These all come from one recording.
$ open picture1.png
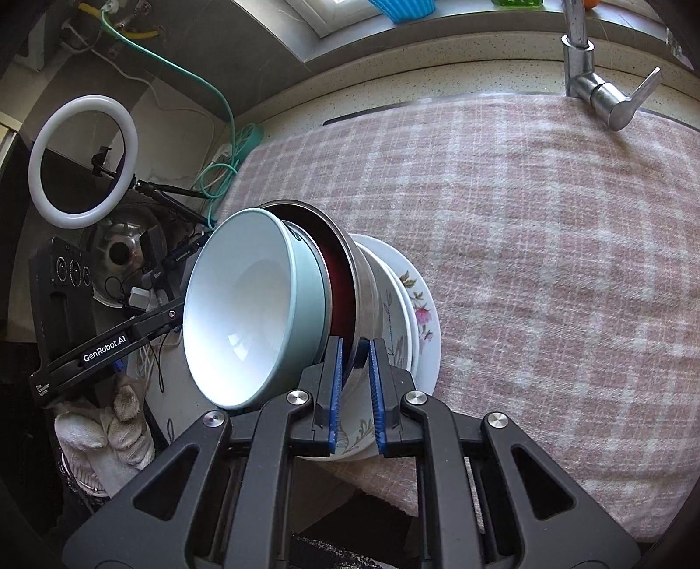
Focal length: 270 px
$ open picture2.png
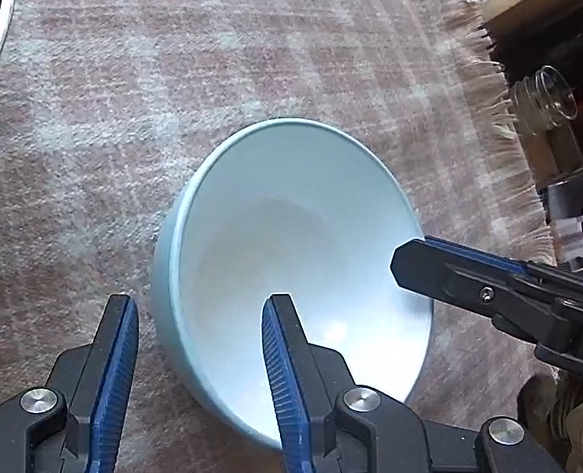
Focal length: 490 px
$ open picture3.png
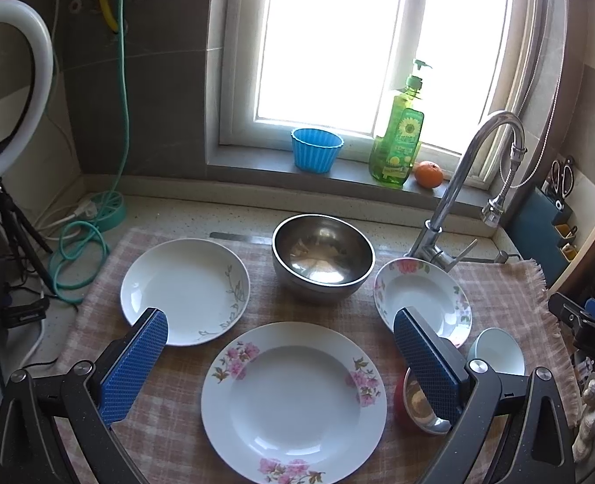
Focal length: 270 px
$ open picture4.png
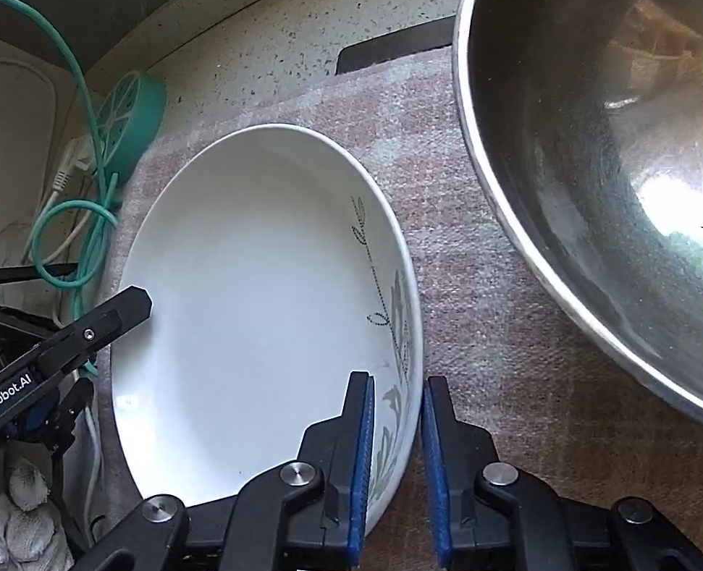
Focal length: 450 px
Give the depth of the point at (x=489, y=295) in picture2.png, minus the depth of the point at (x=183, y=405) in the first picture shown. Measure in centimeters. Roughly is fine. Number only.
-28

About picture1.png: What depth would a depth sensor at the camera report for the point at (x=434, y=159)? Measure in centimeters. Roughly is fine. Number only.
24

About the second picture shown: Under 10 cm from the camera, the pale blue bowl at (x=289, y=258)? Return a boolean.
false

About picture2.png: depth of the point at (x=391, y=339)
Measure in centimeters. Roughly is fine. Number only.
18

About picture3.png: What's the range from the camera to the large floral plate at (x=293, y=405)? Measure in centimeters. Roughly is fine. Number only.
26

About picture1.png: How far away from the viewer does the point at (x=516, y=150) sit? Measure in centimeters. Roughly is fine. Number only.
20

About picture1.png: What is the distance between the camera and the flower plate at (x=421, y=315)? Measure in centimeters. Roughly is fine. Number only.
19

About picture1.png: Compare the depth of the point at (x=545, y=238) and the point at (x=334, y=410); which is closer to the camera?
point at (x=334, y=410)

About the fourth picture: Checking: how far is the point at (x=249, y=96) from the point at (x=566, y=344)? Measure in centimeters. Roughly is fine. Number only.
26

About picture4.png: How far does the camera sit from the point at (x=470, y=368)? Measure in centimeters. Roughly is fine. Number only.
14

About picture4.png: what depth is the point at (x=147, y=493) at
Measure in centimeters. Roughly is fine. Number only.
18

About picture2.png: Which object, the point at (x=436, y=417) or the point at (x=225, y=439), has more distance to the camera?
point at (x=436, y=417)

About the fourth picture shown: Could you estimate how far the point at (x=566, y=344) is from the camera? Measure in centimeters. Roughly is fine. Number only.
12

